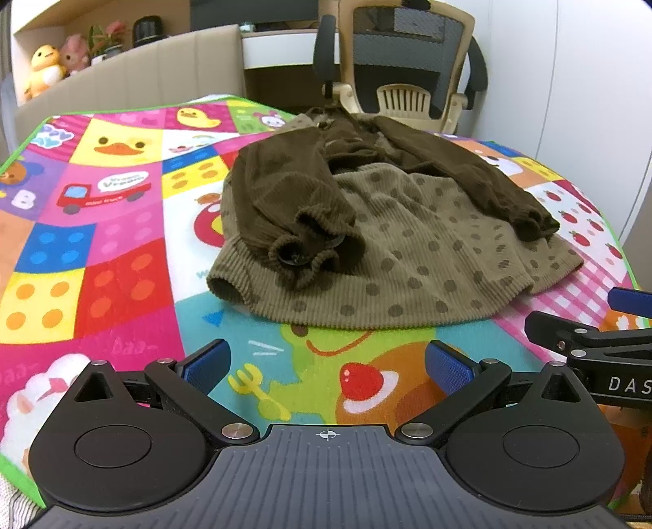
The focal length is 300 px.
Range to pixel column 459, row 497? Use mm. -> Roughly 39 mm.
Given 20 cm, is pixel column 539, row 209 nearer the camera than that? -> Nope.
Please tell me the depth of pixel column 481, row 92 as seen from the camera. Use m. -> Roughly 0.864 m.
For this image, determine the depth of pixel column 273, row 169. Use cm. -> Roughly 32.4 cm.
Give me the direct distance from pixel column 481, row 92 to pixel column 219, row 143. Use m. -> Roughly 0.946 m.
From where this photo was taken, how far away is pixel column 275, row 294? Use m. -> Roughly 0.210 m.
